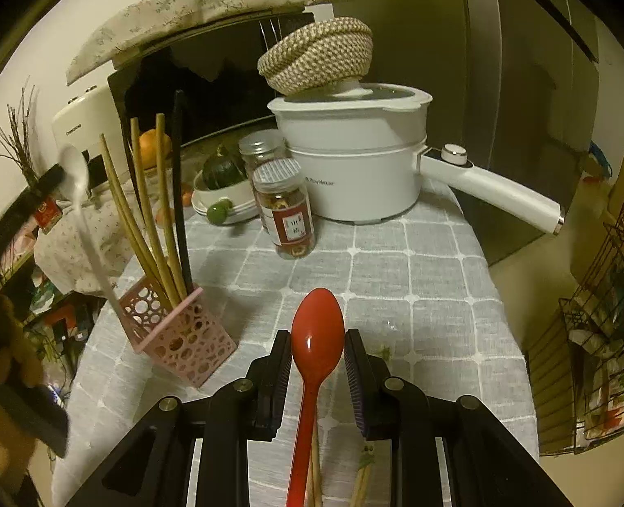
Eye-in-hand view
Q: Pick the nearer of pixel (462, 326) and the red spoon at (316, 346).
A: The red spoon at (316, 346).
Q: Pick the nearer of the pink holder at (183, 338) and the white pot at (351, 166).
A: The pink holder.
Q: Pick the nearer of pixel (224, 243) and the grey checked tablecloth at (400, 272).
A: The grey checked tablecloth at (400, 272).
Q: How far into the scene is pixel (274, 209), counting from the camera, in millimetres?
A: Roughly 276 millimetres.
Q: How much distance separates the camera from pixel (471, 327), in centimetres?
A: Roughly 21.6 centimetres.
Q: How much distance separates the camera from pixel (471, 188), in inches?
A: Roughly 10.0 inches.
